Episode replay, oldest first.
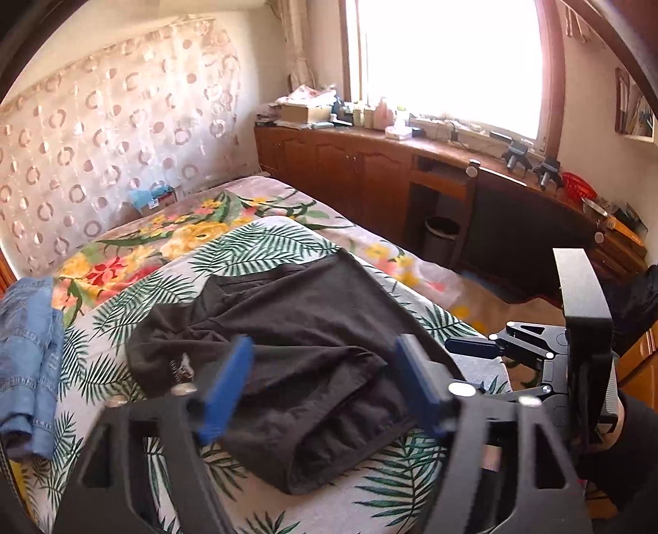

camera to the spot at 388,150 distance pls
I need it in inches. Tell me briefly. It's 47.8 inches away.
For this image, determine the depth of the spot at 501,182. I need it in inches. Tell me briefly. Its depth is about 21.1 inches.
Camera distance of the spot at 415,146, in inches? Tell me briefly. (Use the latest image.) The depth is 44.0 inches.
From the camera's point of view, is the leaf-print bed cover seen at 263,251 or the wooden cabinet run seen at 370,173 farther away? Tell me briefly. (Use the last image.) The wooden cabinet run is more distant.
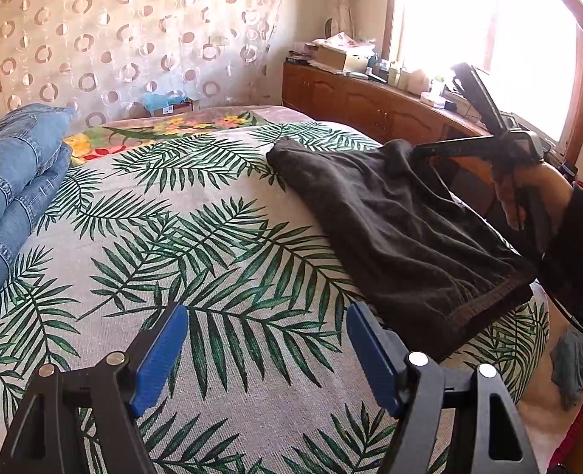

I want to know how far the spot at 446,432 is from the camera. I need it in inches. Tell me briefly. It's roughly 4.1 inches from the lens.
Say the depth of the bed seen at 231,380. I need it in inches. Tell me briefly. It's about 4.9 inches away.
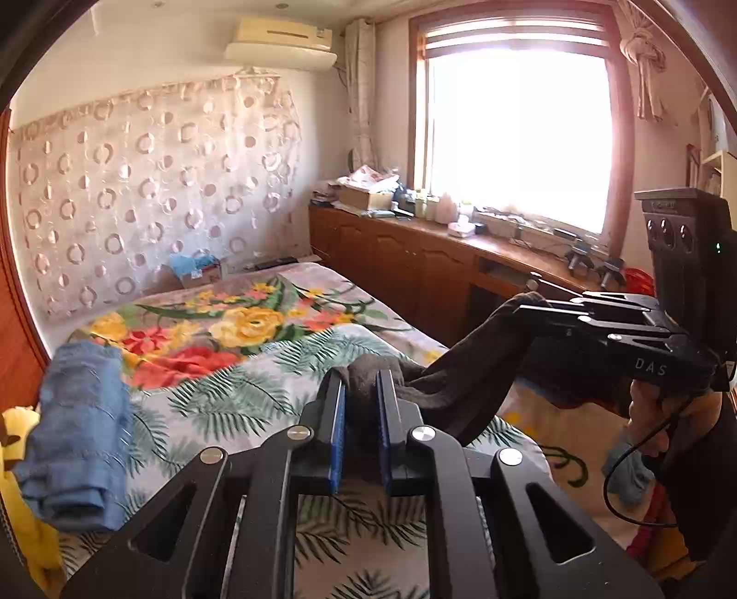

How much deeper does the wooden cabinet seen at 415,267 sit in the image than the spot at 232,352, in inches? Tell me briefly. Roughly 28.7 inches farther from the camera.
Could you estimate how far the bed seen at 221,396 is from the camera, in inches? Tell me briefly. 16.1 inches or so.
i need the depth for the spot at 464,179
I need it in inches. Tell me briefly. The camera is 67.4 inches from the spot at 464,179.
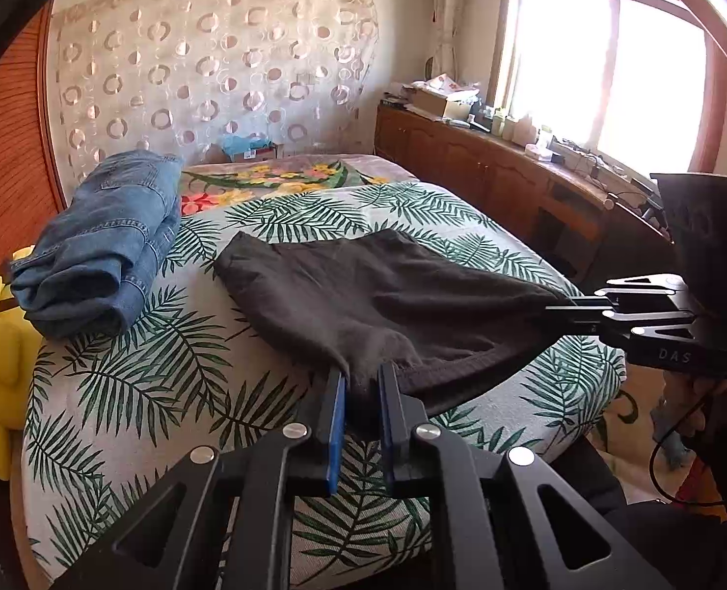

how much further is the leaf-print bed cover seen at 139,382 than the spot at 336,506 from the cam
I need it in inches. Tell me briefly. 1.6 inches more distance.
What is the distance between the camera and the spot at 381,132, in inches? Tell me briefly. I'd estimate 82.5 inches.
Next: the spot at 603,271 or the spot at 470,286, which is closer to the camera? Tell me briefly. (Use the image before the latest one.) The spot at 603,271.
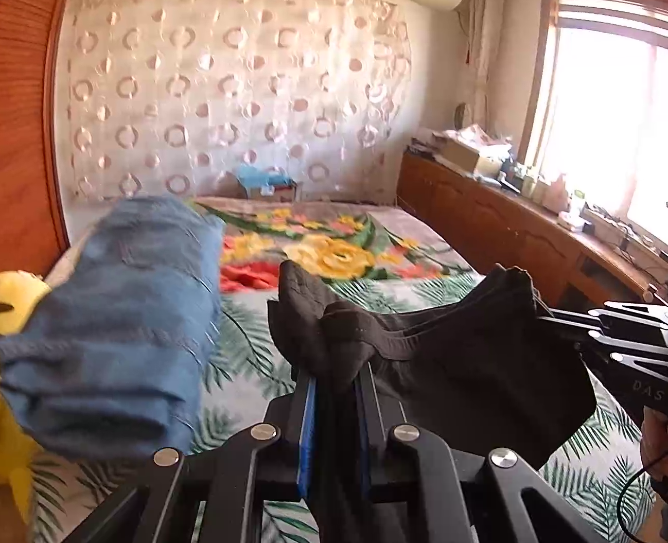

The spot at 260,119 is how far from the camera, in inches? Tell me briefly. Somewhere near 69.8 inches.
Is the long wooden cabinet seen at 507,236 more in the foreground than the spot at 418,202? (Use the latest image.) Yes
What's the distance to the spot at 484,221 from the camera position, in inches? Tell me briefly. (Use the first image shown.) About 27.0 inches from the camera.
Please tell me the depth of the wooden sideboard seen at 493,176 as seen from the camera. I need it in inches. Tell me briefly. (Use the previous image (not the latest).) Roughly 56.4 inches.
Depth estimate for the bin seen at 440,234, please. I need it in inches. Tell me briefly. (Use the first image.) Looks like 56.6 inches.
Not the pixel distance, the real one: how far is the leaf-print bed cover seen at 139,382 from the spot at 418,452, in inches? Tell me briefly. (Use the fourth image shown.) Straight line: 9.4 inches.
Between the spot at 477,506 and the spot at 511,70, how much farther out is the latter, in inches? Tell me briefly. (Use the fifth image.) 61.0 inches more distance.
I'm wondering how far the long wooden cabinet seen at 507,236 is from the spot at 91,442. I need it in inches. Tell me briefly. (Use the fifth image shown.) My estimate is 68.9 inches.
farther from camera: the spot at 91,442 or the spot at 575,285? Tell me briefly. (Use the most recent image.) It would be the spot at 575,285.
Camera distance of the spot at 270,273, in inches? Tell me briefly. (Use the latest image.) The camera is 37.1 inches from the spot at 270,273.
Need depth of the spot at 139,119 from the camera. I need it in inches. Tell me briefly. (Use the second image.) Looks like 42.5 inches.
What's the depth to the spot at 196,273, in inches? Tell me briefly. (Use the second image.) It's 7.0 inches away.
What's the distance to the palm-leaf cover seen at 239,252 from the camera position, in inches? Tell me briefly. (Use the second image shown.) 7.8 inches.
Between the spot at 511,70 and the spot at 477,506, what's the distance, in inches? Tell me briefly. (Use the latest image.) Somewhere around 95.7 inches.
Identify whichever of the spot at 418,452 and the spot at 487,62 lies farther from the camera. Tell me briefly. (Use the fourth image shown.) The spot at 487,62 is the farther one.
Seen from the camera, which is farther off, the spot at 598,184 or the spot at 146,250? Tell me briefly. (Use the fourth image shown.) My answer is the spot at 598,184.
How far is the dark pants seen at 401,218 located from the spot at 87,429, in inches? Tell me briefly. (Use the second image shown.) Roughly 11.4 inches.
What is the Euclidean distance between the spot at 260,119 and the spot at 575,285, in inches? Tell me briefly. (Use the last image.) Close to 76.3 inches.
